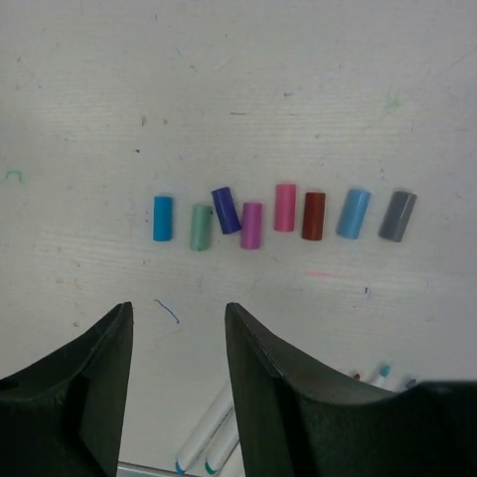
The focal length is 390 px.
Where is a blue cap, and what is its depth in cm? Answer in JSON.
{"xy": [351, 219], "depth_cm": 24.1}
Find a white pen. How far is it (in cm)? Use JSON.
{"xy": [221, 406], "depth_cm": 29.0}
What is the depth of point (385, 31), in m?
0.23
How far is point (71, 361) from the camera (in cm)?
8.8
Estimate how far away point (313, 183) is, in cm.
24.9
